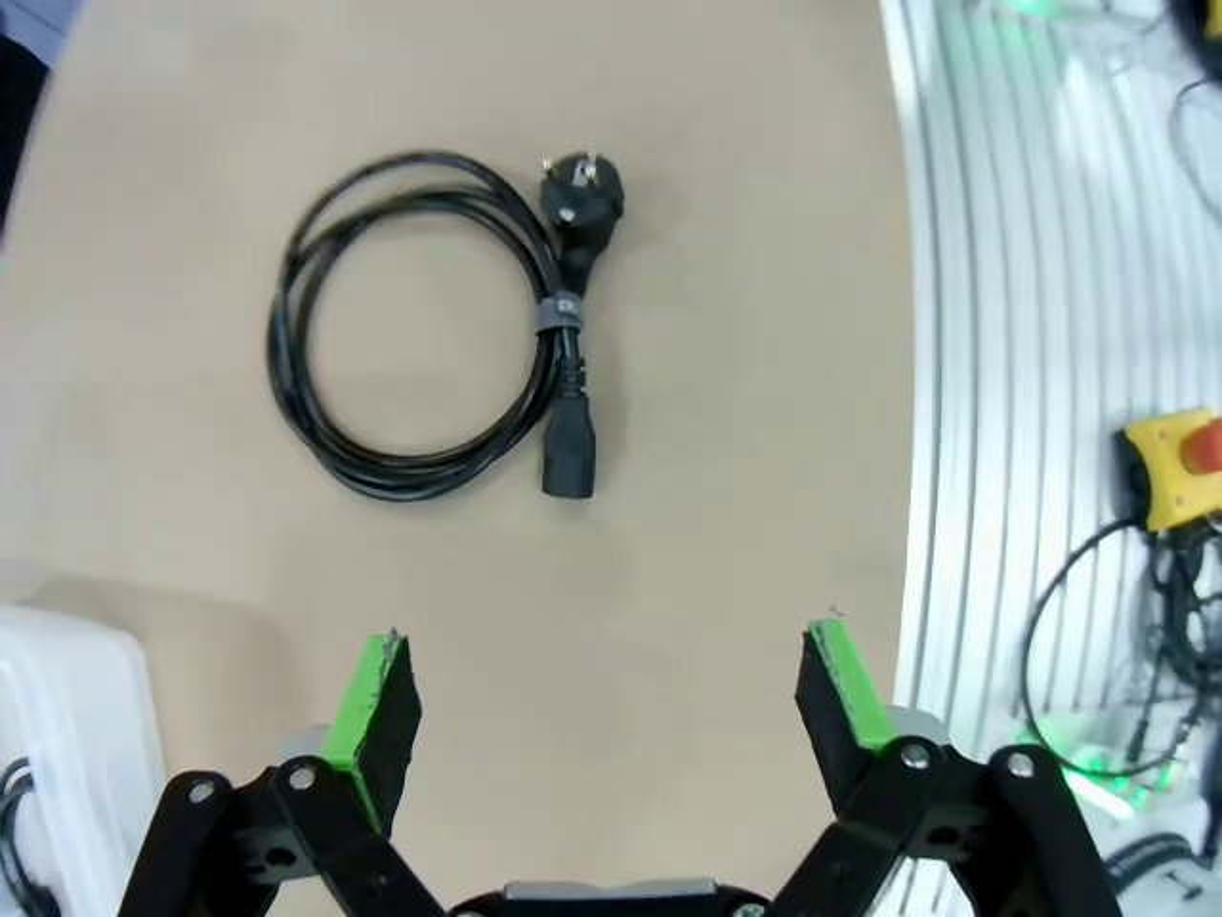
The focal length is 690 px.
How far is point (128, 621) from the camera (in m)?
0.33
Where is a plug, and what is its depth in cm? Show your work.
Location: (579, 190)
Edge pixels: (550, 224), (615, 224)
Size in pixels = 615 - 550 = 65 px
True size: about 2.8 cm
Depth = focal length * true size / size in pixels = 690 * 2.8 / 65 = 29.7 cm
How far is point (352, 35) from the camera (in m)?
0.33
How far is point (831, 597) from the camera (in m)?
0.31
